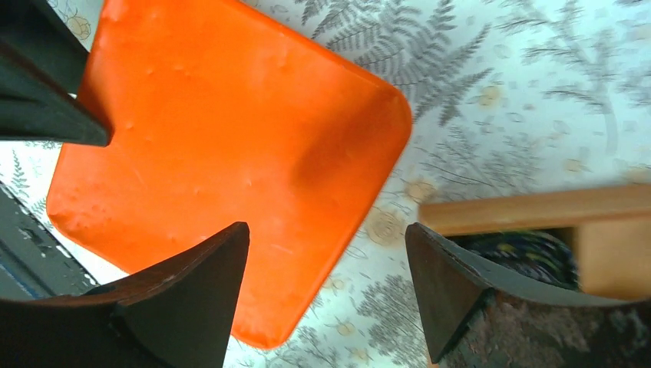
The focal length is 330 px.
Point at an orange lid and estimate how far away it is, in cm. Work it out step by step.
Pixel: (261, 130)
Opposite edges: (83, 83), (353, 233)
Size in the image = √((353 - 83)² + (233 - 83)²) = 309 px
Physical size ≈ 18.5 cm
Distance from the camera = focal length × physical size / size in the image = 330 × 18.5 / 309 = 19.8 cm
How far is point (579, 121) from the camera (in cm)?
22.5
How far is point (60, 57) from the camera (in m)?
0.205
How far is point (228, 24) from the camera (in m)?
0.181
